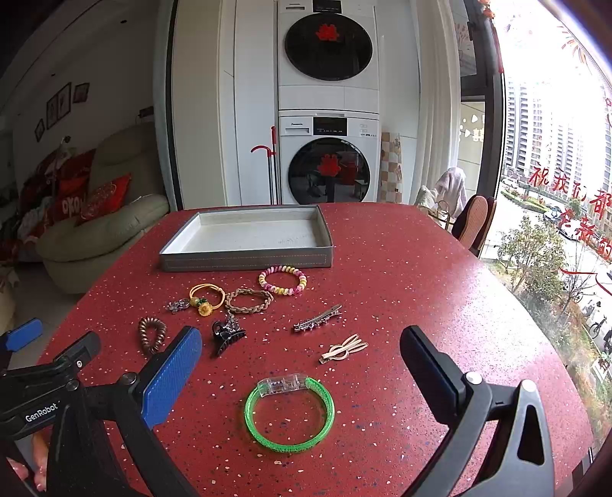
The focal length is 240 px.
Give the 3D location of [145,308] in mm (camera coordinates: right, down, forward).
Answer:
(-226, 70, 286)

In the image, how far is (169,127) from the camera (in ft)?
3.093

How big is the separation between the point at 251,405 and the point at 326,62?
1498mm

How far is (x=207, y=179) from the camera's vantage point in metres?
1.094

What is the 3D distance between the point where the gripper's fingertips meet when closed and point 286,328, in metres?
0.144

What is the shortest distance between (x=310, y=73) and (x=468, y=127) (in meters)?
0.987

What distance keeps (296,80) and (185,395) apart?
1449 mm

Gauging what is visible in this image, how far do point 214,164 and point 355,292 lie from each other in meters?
1.034

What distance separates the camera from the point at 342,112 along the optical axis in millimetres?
1144

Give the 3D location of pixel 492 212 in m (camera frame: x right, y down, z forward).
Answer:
(0.779, -0.197, 0.699)

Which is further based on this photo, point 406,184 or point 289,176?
point 406,184

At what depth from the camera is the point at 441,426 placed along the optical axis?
14.4 centimetres

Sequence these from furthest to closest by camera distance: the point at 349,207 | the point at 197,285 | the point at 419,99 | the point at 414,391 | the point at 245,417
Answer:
the point at 419,99 → the point at 349,207 → the point at 197,285 → the point at 414,391 → the point at 245,417

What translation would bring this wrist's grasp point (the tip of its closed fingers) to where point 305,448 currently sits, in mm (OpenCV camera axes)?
(4, 108, 9)

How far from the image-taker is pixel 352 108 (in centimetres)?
112.5

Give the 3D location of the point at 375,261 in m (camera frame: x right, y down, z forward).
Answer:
(0.130, 0.001, 0.388)

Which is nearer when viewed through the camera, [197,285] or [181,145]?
[197,285]

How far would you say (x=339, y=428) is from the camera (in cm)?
15.9

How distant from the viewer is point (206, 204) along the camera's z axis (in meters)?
1.165

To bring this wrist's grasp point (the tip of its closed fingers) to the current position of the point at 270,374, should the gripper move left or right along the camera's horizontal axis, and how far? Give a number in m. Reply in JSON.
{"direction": "left", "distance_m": 0.030}

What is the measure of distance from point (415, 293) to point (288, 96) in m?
1.284

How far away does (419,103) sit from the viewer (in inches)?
47.30

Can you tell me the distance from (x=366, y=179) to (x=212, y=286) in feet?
4.211

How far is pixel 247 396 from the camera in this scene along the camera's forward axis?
188 millimetres

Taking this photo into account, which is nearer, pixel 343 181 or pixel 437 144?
pixel 437 144

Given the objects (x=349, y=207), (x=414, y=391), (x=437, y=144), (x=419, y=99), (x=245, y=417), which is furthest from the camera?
(x=419, y=99)

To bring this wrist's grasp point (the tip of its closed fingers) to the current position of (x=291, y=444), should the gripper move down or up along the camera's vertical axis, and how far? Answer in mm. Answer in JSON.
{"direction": "down", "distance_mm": 112}
